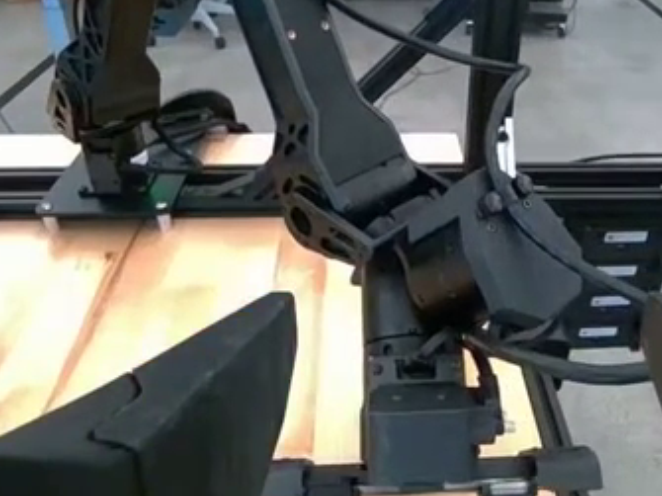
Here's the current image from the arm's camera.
The distance from the camera to the point at 323,479 exceeds that to the point at 109,413 by 9.9 inches.
From where the picture was taken, the point at 631,93 is about 114.1 inches away.
Going straight from the point at 109,413 to the point at 631,93 covers 129.2 inches.
In this image, the depth of the point at 655,135 is roughly 100.4 inches.
The distance between the lens and the point at 609,133 is 101.5 inches.
The point at 246,487 appears at a camera distance of 3.5 inches.
Relative to the camera, the point at 491,431 sits at a depth of 11.3 inches.
